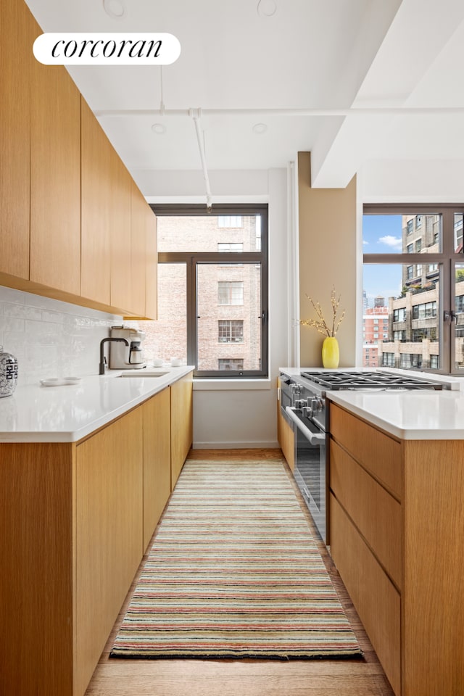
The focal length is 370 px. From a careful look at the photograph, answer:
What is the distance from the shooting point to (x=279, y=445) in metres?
3.89

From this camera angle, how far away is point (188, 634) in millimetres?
1414

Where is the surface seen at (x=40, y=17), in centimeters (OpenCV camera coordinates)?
(-103, -178, 202)

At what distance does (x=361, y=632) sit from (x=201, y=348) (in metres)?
3.06

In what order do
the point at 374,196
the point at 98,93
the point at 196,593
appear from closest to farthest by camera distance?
the point at 196,593, the point at 98,93, the point at 374,196

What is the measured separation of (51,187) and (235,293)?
9.13ft

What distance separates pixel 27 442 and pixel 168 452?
1.55 metres

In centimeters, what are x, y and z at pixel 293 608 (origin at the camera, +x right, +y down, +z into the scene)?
(25, 108, 155)

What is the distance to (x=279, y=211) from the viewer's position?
12.7 ft

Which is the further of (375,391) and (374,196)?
(374,196)

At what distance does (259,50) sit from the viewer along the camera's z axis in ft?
7.25

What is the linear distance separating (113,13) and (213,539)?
2.89 metres

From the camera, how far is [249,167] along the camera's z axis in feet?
12.6

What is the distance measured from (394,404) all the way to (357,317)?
2360mm

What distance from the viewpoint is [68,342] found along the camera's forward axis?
2420 mm

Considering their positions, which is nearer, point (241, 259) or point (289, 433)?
point (289, 433)

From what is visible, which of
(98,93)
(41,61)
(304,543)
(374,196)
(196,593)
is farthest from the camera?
(374,196)

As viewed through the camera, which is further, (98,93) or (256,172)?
(256,172)

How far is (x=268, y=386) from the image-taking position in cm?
387

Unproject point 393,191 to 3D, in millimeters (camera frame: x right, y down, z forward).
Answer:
(1590, -1547, 3693)

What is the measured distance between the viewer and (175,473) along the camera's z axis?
9.01 feet

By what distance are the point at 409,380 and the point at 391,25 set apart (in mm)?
1720

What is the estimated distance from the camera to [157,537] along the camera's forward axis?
2.12 meters
